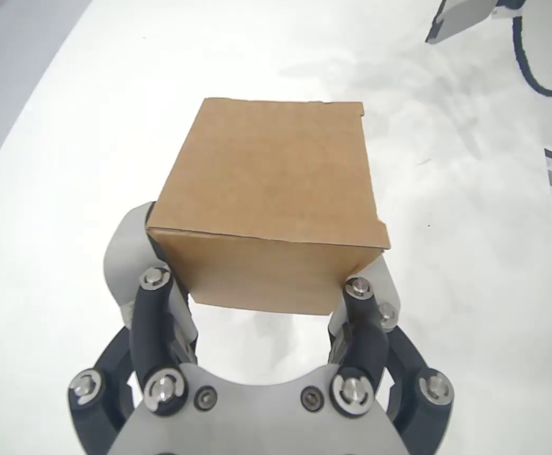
Looking at this photo, what's the depth of the point at (481, 427) in inches? Return JSON.
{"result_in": 7.9}

Looking at this photo, what's the depth of the carton at pixel (269, 196) in inches? Return JSON.
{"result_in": 3.5}

Looking at this photo, what's the depth of the point at (424, 346) in inches? Return JSON.
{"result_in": 8.5}

